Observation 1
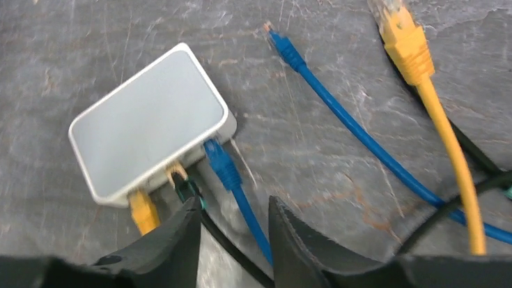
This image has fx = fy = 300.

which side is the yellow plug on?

Left.

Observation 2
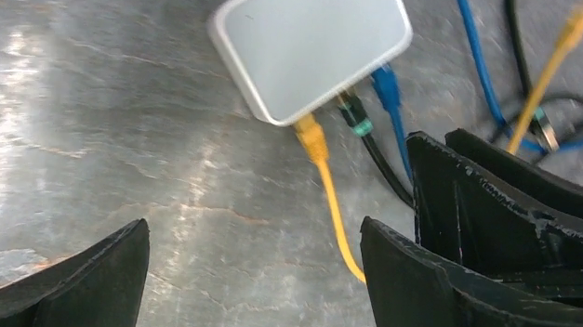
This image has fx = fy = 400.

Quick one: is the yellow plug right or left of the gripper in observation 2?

Right.

